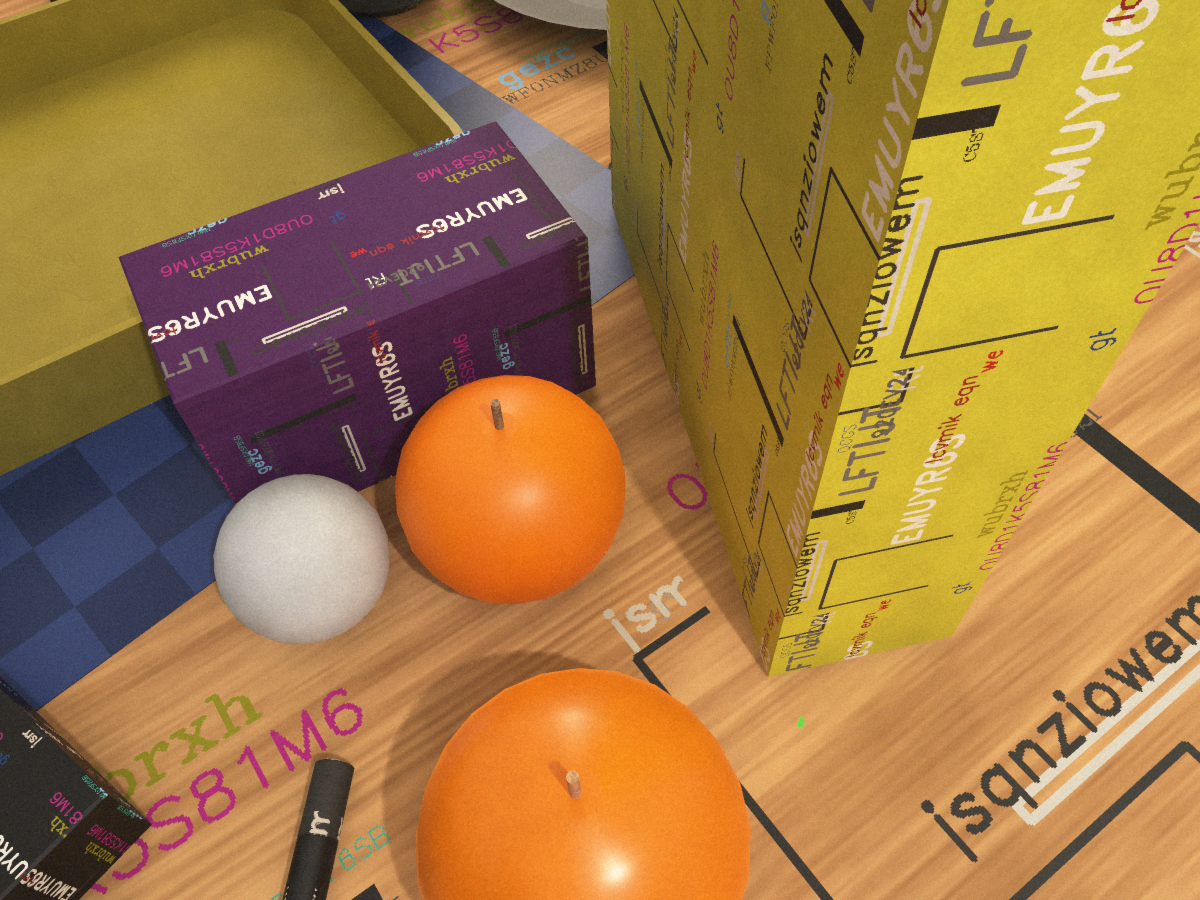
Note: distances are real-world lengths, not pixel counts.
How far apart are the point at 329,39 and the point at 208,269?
0.217 m

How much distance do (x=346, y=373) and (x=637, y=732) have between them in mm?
135

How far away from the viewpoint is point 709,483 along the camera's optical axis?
0.314 m

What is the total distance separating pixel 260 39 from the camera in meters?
0.471

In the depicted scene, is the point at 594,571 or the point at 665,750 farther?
the point at 594,571

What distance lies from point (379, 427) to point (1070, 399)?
19.4 centimetres

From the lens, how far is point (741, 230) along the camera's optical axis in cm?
22.4

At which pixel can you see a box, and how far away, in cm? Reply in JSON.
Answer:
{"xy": [365, 309], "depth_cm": 27.7}

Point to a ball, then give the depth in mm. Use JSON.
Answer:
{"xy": [301, 559], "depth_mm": 263}

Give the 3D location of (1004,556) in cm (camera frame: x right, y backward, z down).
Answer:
(12.3, -30.6, 3.2)

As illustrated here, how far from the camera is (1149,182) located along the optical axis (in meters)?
0.151

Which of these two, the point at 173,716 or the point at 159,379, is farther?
the point at 159,379

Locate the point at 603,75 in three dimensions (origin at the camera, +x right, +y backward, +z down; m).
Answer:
(0.002, -0.452, -0.168)

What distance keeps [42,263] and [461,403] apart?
0.221m

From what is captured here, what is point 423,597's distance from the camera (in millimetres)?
304

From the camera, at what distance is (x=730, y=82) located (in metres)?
0.210

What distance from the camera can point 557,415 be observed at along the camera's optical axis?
270mm

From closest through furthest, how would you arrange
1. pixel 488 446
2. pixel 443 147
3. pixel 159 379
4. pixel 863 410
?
pixel 863 410, pixel 488 446, pixel 443 147, pixel 159 379

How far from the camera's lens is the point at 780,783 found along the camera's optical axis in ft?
0.882
